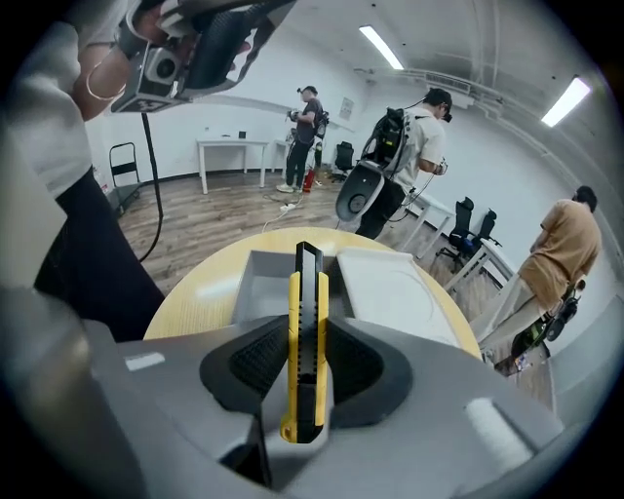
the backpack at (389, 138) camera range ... 0.7 meters.
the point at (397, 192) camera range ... 0.8 meters.
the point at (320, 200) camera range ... 2.4 meters.
